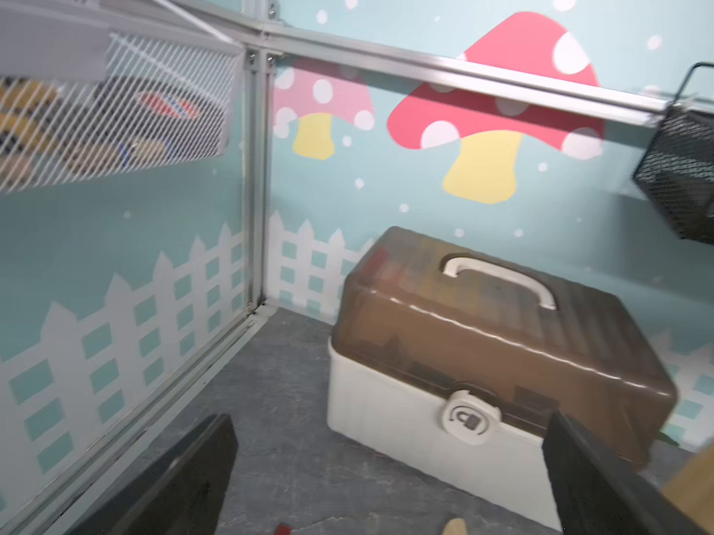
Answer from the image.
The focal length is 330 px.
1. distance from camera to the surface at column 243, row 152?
Its depth is about 0.526 meters.
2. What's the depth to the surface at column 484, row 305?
0.316 meters from the camera.
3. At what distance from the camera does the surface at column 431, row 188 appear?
Roughly 0.488 meters from the viewpoint.
